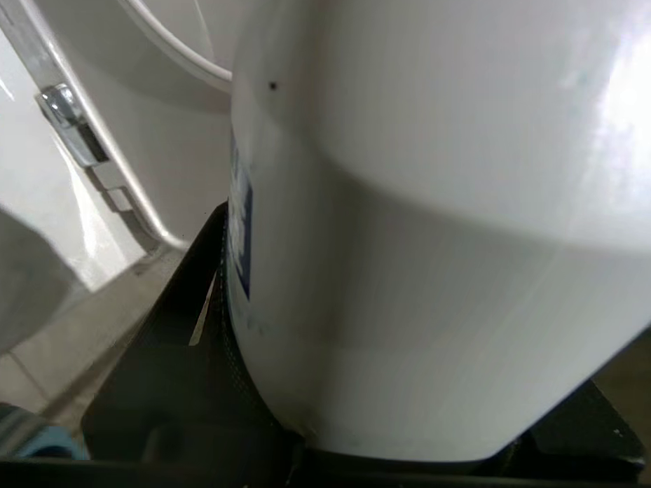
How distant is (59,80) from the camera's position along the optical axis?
0.885 feet

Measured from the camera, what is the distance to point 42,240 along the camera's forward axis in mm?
287

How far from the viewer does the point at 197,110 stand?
0.25 meters

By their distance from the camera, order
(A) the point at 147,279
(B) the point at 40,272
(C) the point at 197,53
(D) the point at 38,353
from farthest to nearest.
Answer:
(A) the point at 147,279 → (D) the point at 38,353 → (B) the point at 40,272 → (C) the point at 197,53

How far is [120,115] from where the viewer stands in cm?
27.1

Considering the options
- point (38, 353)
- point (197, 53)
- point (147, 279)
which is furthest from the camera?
point (147, 279)

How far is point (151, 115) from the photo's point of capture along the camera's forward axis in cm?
26.3

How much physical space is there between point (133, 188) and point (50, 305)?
0.319ft

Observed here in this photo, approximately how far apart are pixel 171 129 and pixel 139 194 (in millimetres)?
62

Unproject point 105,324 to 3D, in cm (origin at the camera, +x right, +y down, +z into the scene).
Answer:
(-37.3, 13.6, 73.9)

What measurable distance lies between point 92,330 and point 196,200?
549 mm

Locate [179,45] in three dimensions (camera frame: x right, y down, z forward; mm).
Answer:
(-75, -101, 224)

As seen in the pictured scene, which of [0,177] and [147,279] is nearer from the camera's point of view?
[0,177]

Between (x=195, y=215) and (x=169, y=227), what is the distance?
0.090 feet

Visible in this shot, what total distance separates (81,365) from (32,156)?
0.53 metres

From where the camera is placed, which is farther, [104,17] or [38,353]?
[38,353]

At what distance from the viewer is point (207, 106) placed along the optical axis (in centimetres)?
24.6

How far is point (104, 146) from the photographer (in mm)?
284

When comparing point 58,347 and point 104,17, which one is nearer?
point 104,17

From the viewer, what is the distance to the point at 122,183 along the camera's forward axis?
301 mm

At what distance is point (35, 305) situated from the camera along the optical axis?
285 mm

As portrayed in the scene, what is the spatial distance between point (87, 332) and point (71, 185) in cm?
49.7

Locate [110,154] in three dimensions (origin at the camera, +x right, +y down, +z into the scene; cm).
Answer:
(-14.2, -5.9, 28.8)
